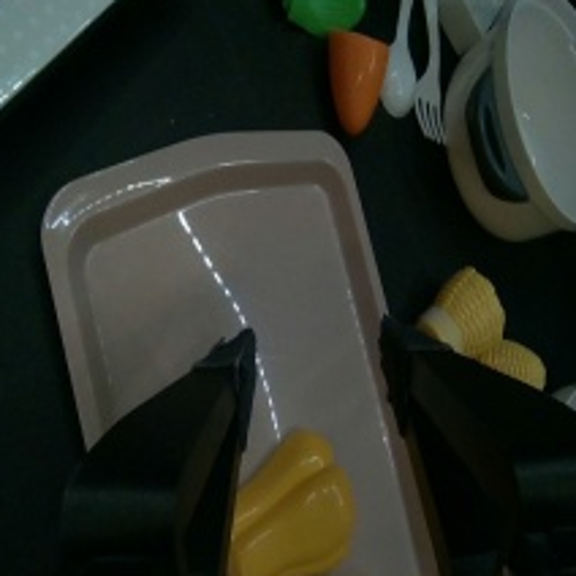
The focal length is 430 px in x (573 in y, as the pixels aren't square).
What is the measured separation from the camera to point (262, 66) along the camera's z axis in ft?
0.75

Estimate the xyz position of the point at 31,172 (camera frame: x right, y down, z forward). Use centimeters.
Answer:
(-10.2, -3.4, 17.1)

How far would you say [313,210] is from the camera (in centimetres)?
22.7

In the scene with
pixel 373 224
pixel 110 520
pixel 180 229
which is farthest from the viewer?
pixel 373 224

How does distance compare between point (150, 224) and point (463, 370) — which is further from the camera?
point (150, 224)

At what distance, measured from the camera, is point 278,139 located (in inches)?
8.32

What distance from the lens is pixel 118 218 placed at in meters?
0.18

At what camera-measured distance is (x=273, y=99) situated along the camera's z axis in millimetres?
226

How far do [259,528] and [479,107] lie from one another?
0.20 metres

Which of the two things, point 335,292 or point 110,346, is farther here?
point 335,292

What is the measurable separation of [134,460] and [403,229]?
0.21 m

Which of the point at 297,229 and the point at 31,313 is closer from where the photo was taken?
the point at 31,313

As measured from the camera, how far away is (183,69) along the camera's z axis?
20.8cm

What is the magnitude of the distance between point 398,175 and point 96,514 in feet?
0.75

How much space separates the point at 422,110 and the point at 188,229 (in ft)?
0.55

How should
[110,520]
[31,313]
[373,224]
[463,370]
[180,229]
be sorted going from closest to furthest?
1. [110,520]
2. [463,370]
3. [31,313]
4. [180,229]
5. [373,224]

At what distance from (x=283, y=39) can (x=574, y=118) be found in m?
0.21

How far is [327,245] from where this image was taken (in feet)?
0.74

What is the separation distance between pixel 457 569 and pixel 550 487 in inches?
1.51

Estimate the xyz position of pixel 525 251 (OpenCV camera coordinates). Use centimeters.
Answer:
(17.4, -2.0, 30.8)

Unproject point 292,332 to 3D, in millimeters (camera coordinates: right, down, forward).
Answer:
(2, 16, 209)

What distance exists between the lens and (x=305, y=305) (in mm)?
215

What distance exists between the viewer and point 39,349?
0.529 feet
